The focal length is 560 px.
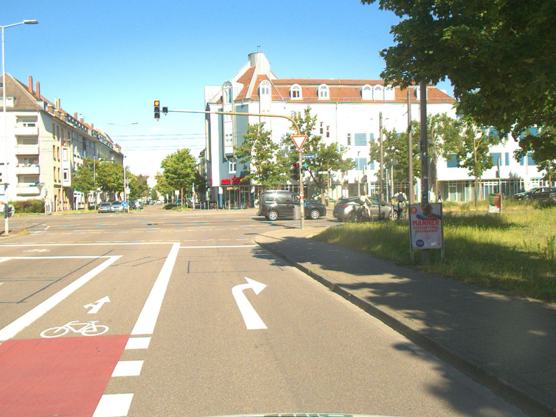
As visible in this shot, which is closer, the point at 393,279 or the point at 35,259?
the point at 393,279

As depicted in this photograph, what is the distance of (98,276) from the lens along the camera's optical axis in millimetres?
11995

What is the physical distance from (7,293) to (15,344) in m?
4.02

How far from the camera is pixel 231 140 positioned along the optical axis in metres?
76.2

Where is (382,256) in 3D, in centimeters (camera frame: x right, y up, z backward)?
(244, -108, -1312)

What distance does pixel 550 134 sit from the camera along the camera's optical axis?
56.0 ft

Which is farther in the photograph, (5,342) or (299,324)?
(299,324)

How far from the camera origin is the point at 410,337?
6.34m

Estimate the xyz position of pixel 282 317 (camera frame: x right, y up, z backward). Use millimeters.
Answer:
(56, -1398, -7572)

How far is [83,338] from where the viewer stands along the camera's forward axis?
6.51 m

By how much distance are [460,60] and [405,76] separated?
2.72ft

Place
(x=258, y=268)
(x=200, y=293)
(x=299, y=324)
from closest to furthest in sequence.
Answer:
(x=299, y=324) < (x=200, y=293) < (x=258, y=268)

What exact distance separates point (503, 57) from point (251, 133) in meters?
58.6

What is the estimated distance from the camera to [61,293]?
9.78 metres

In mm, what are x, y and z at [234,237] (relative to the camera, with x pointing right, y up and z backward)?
(-1875, -1182, -23895)

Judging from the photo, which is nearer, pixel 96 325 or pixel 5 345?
pixel 5 345

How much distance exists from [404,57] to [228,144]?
68.0 metres

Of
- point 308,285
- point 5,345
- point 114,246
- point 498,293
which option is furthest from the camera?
point 114,246

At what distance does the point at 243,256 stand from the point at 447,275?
718cm

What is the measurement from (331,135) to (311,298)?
7080cm

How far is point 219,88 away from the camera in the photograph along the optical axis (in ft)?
261

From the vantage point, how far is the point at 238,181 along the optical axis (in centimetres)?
7563

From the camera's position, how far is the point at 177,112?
2715 centimetres
